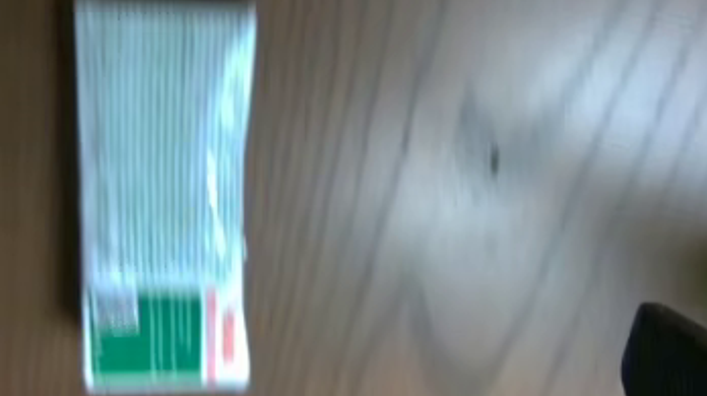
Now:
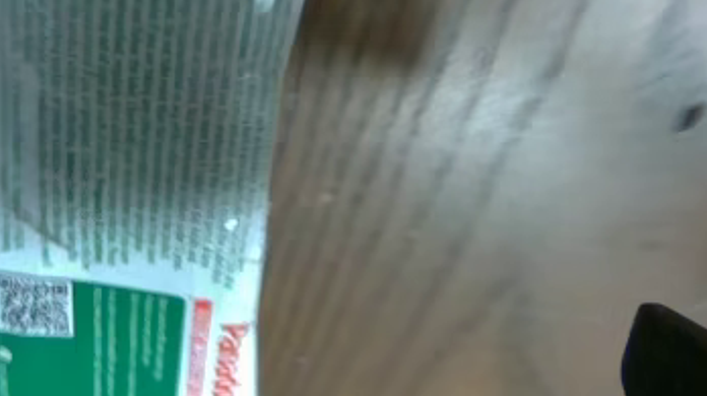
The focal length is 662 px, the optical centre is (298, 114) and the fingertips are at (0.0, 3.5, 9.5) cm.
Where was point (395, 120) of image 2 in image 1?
[316, 181]
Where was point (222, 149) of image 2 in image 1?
[214, 201]
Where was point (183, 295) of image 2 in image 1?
[199, 285]
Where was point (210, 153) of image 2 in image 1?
[208, 203]
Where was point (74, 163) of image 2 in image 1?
[136, 212]
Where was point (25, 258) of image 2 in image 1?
[110, 274]
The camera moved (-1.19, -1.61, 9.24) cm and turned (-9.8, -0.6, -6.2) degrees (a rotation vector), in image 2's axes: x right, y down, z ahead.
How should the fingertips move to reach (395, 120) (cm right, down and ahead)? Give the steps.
In image 1: (316, 181)
Lens distortion: small
Without the rotation = (316, 181) rotated by (9.8, 0.6, 6.2) degrees = (322, 70)
Disparity in x = 322 - 395 = -73 px
Pixels from centre = 322 - 298 = 24 px
Depth = (focal length · move right - pixels from centre · move ahead) / disparity = (662 · (-1.19) - 24 · 9.24) / (-73) = (-787.78 - 221.76) / (-73) = -1009.54 / (-73) = 13.8 cm
Right of the camera = (x - centre x) · depth / focal length = (395 - 298) · 13.8 / 662 = 2.0 cm
Down from the camera = (y - centre y) · depth / focal length = (120 - 114) · 13.8 / 662 = 0.1 cm
Offset = (right, down, depth) - fingertips = (2.0, 0.1, 13.8) - (0.0, 3.5, 9.5) = (2.0, -3.4, 4.3) cm
If I closed now, would that point be between the fingertips? no
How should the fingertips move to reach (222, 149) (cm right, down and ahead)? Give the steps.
In image 1: (214, 201)
Lens distortion: small
Without the rotation = (214, 201) rotated by (9.8, 0.6, 6.2) degrees = (219, 78)
Disparity in y = 78 - 149 = -71 px
Pixels from centre = 78 - 114 = -36 px
Depth = (focal length · move down - pixels from centre · move ahead) / disparity = (662 · (-1.61) - (-36) · 9.24) / (-71) = (-1065.82 - (-332.64)) / (-71) = -733.18 / (-71) = 10.3 cm
Right of the camera = (x - centre x) · depth / focal length = (222 - 298) · 10.3 / 662 = -1.2 cm
Down from the camera = (y - centre y) · depth / focal length = (149 - 114) · 10.3 / 662 = 0.5 cm
Offset = (right, down, depth) - fingertips = (-1.2, 0.5, 10.3) - (0.0, 3.5, 9.5) = (-1.2, -3.0, 0.8) cm
If I closed now, would that point be between the fingertips? no
